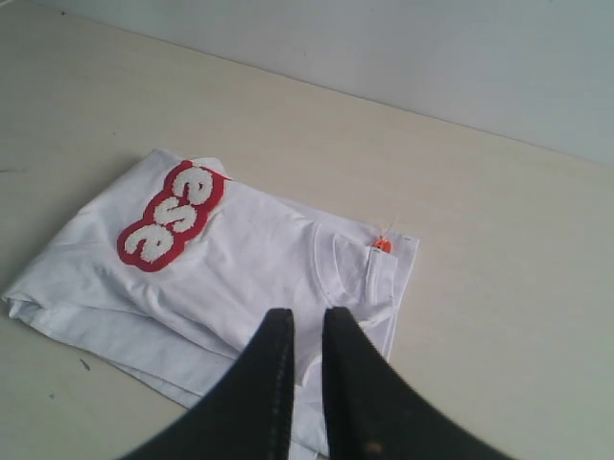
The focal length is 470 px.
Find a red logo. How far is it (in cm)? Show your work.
Position in the image: (176, 216)
Endpoints: (135, 264), (211, 169)
Apparent span = √((211 - 135)² + (264 - 169)²) = 122 px
Physical span ≈ 12.2 cm
Distance from the camera = focal length · physical span / apparent span = 470 · 12.2 / 122 = 47.0 cm
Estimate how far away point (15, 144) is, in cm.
59.2
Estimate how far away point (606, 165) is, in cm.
58.4
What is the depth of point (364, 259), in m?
0.44
